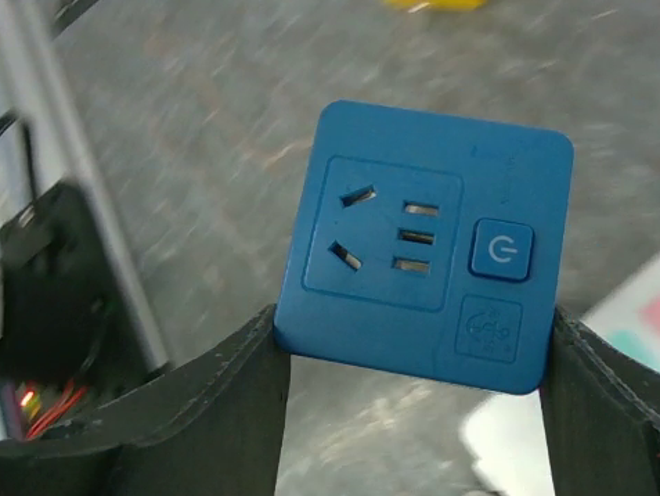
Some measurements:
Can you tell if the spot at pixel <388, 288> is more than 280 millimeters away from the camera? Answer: Nope
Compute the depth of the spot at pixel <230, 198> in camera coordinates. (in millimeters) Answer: Roughly 361 millimeters
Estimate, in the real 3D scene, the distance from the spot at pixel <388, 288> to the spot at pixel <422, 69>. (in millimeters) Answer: Roughly 228 millimeters
